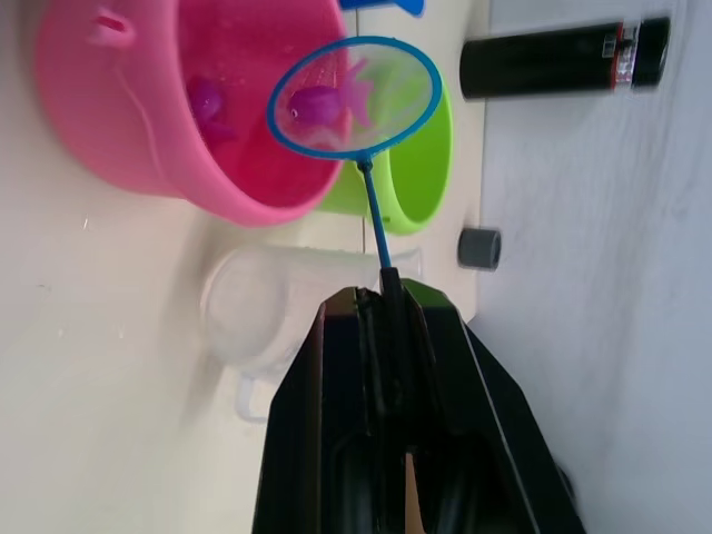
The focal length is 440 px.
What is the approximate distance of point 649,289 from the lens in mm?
644

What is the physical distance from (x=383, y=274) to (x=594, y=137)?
64.3cm

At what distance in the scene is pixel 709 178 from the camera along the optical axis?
0.564 metres

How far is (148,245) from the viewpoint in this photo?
206 millimetres

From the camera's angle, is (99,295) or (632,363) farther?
(632,363)

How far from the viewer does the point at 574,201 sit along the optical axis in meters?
0.654

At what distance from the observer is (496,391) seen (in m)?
0.061

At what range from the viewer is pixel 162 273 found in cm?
21.7

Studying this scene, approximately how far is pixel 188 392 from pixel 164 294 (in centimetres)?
6.0

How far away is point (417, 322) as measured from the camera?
0.240 ft

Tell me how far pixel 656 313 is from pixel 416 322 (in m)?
0.731

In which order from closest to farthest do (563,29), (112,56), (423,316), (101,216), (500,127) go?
(423,316), (112,56), (101,216), (563,29), (500,127)

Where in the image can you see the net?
(354, 97)

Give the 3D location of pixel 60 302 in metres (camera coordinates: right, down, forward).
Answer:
(-0.119, 0.016, 0.173)

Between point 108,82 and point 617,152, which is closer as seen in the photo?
point 108,82

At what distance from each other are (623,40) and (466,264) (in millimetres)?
323

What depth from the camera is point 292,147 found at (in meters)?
0.149

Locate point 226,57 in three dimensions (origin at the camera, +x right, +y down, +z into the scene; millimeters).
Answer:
(-60, -96, 202)
